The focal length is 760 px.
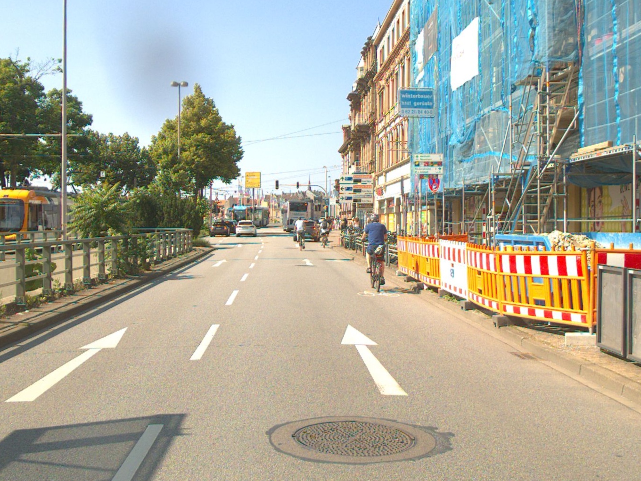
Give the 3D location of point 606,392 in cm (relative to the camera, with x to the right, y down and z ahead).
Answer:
(276, 139, 744)

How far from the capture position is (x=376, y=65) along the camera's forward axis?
212 ft

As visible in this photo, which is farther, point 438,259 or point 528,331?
point 438,259

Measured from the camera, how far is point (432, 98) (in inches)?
1200

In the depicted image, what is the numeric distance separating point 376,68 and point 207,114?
694 inches

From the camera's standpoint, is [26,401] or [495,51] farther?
[495,51]

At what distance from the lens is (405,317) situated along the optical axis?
13286mm

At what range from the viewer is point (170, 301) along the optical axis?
1567 cm

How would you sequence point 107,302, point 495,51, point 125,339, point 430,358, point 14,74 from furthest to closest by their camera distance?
1. point 14,74
2. point 495,51
3. point 107,302
4. point 125,339
5. point 430,358

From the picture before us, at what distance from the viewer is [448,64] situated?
28.2 metres

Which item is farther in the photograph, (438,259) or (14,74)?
(14,74)

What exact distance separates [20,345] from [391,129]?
46.5m

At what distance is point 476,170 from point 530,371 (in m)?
16.5

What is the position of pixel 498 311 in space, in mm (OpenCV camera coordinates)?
(2742, 1035, 11806)

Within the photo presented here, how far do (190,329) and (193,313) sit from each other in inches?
92.5

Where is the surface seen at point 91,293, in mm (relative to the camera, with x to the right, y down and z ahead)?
(-5007, 1104, 16542)

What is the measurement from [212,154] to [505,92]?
52723mm

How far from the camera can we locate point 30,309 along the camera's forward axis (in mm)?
13363

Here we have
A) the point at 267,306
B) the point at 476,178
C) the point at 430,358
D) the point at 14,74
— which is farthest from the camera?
the point at 14,74

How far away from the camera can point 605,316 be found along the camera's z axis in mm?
8981

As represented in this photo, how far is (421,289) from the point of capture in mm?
17791

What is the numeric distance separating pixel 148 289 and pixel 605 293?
489 inches

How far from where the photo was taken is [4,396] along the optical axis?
7003 mm
